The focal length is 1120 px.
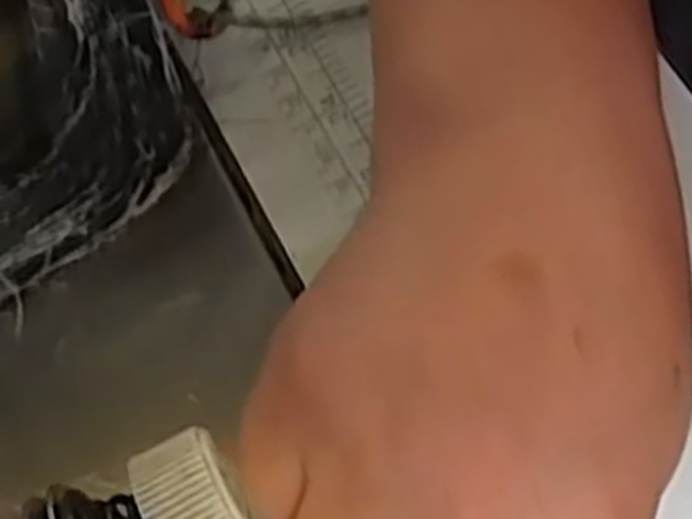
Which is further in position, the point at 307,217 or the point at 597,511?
the point at 307,217

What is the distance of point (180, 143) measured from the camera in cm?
28.2

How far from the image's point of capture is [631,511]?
0.20m

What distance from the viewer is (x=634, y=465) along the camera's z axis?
8.17 inches

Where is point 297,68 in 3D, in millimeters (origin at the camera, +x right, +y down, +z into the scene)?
(-14, -55, 319)

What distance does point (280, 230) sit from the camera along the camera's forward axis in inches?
11.98

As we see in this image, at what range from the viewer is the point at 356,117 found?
31.2 cm

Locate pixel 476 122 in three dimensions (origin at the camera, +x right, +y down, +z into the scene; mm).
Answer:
(26, -28, 226)

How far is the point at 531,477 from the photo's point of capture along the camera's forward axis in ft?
0.66

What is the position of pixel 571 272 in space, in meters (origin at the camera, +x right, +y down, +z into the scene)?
(0.043, 0.002, 0.214)

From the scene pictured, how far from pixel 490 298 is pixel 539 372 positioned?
16 millimetres

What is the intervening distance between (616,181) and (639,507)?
0.204 ft

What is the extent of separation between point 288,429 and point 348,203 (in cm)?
10.1

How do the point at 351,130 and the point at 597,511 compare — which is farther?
the point at 351,130

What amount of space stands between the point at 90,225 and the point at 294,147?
6.3 centimetres

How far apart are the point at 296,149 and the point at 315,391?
0.12 m

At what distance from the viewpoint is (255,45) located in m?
0.32

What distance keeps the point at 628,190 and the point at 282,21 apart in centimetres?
13.7

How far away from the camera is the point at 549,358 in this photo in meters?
0.21

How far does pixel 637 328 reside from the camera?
0.21m
